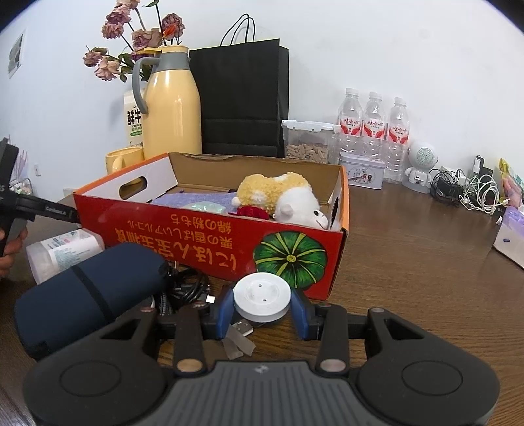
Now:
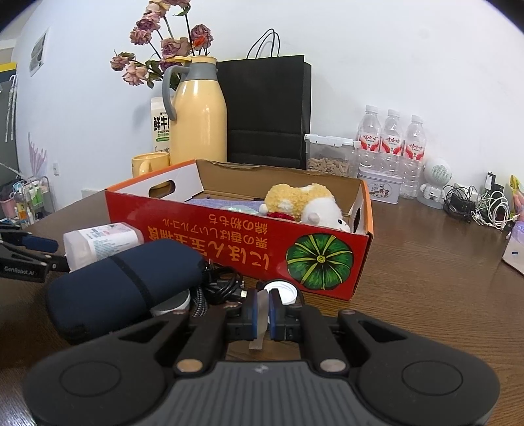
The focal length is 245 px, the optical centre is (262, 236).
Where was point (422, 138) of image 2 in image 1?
[406, 121]
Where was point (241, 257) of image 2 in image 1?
[207, 257]
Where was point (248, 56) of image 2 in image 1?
[222, 43]
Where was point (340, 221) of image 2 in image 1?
[316, 212]
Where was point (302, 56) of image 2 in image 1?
[277, 40]
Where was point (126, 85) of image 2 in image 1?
[99, 81]
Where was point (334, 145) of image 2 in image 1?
[313, 130]
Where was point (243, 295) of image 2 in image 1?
[208, 300]
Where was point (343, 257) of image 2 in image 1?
[315, 256]
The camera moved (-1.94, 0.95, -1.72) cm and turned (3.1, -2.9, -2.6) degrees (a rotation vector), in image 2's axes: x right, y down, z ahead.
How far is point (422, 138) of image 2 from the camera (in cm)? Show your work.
Match in image 1: (406, 121)
Lens distortion: too large to triangulate
Depth: about 49.3 cm
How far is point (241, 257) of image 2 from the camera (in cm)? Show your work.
Match in image 1: (207, 257)
Lens distortion: small
With the camera's turn undone = (207, 257) rotated by (-3.1, 2.9, 2.6) degrees = (218, 268)
Shift in x = 218 - 241 = -23 px
Pixels from centre = 218 - 262 = -44 px
Depth = (focal length * move right - pixels from centre * move ahead) / shift = (245 * (-1.94) - (-44) * (-1.72)) / (-23) = (-475.3 - 75.68) / (-23) = -550.98 / (-23) = 24.0 cm
